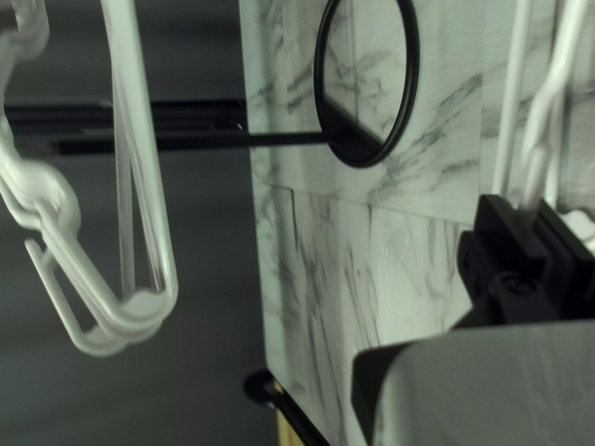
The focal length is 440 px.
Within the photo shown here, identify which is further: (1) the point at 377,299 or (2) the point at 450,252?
(1) the point at 377,299

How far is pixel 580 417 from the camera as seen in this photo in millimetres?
64

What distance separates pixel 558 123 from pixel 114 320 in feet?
0.86

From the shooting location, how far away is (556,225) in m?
0.13

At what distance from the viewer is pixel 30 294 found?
27.92 inches

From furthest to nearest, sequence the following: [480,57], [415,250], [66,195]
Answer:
1. [415,250]
2. [480,57]
3. [66,195]

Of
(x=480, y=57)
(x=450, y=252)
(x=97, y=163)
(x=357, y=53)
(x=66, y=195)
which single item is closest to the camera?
(x=66, y=195)

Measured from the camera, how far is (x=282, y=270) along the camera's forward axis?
0.60 meters

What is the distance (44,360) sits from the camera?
0.72 meters

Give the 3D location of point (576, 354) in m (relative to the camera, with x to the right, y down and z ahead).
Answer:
(0.048, 0.022, 0.074)

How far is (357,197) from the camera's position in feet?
1.35

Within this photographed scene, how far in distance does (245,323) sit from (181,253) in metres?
0.18

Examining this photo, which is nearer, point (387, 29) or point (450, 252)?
point (450, 252)

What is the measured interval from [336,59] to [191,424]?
693 millimetres

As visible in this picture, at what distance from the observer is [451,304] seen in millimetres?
314

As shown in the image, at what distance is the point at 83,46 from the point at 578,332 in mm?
758

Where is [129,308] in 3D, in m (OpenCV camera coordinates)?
(-0.096, 0.049, 0.265)

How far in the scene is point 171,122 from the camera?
75.9cm

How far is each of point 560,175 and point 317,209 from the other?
0.29 metres

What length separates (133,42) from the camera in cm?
23.5

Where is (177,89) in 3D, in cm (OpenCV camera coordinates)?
(-19.0, -21.3, 74.5)

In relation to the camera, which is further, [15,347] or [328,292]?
[15,347]

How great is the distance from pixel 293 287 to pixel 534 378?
19.97 inches
